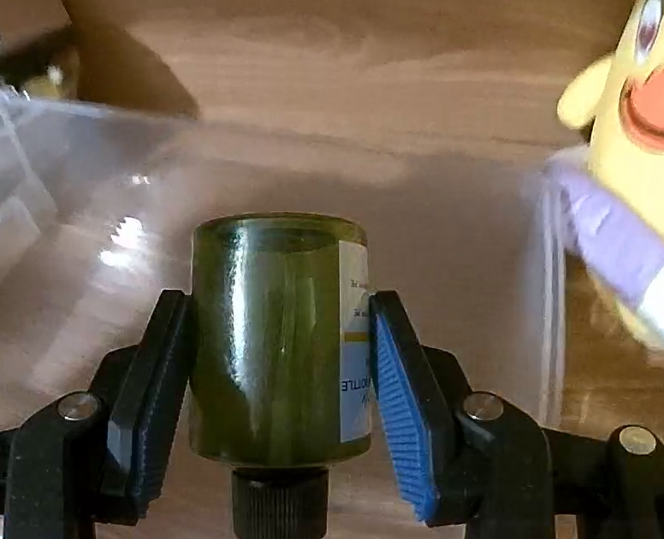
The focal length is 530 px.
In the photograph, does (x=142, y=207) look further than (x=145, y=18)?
No

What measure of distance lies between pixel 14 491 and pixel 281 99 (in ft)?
0.904

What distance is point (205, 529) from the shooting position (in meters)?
0.167

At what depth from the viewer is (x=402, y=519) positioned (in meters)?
0.169

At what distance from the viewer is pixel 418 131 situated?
30.0 centimetres

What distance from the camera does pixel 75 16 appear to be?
272 millimetres

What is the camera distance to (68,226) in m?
0.258

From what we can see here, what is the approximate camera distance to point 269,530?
0.332 ft

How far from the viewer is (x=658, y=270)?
139mm

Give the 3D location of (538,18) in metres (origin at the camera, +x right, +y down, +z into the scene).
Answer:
(0.109, -0.122, 0.234)

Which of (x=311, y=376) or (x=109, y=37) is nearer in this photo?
(x=311, y=376)

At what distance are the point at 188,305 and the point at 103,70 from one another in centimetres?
25.6

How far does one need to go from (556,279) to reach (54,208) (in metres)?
0.247

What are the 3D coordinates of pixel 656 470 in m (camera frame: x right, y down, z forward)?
(0.051, 0.033, 0.067)

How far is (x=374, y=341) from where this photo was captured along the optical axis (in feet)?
0.368

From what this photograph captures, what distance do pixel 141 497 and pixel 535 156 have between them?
288 millimetres

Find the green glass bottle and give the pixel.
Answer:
(275, 345)

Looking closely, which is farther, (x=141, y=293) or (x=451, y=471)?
(x=141, y=293)
